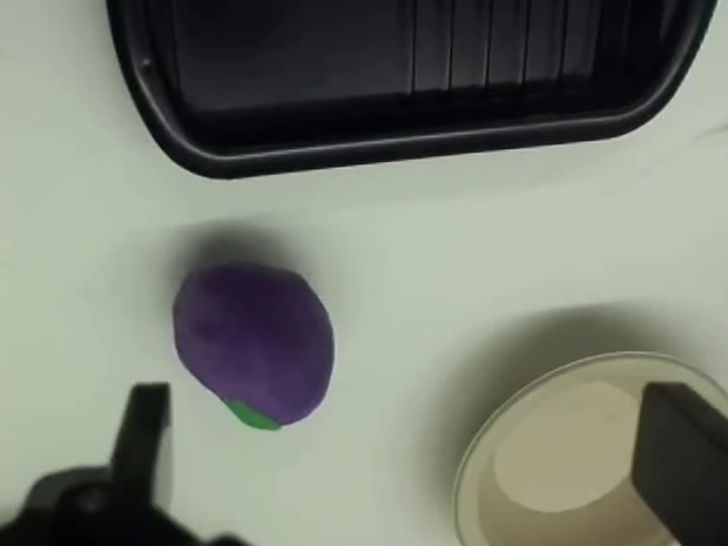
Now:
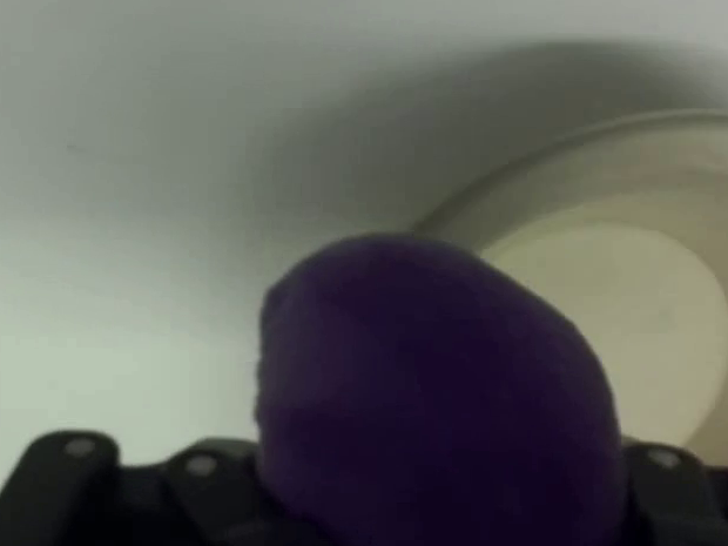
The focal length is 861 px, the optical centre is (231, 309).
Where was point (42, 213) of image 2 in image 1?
[314, 415]
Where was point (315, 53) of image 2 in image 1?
[436, 333]
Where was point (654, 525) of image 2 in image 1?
on the gripper
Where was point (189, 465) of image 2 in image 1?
on the gripper
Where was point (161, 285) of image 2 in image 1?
[369, 437]
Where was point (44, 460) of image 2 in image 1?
on the gripper
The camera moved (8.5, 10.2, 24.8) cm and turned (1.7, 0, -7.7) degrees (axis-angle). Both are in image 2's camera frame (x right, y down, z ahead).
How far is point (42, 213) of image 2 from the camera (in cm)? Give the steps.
Same point in image 1: (314, 415)
Lens distortion: small
Without the rotation = (314, 415) rotated by (-1.7, 0, 7.7) degrees = (298, 451)
Disparity in x = 298 − 42 = 256 px
Pixels from centre = 298 − 231 = 67 px
Depth = (focal length × move right − pixels from centre × move ahead) ÷ disparity = (861 × 8.5 − 67 × 24.8) ÷ 256 = (7318.5 − 1661.6) ÷ 256 = 5656.9 ÷ 256 = 22.1 cm
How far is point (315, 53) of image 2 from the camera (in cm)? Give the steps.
Same point in image 1: (436, 333)
Lens distortion: small
Without the rotation = (436, 333) rotated by (-1.7, 0, 7.7) degrees = (430, 386)
Disparity in y = 386 − 53 = 333 px
Pixels from centre = 386 − 309 = 77 px
Depth = (focal length × move down − pixels from centre × move ahead) ÷ disparity = (861 × 10.2 − 77 × 24.8) ÷ 333 = (8782.2 − 1909.6) ÷ 333 = 6872.6 ÷ 333 = 20.6 cm
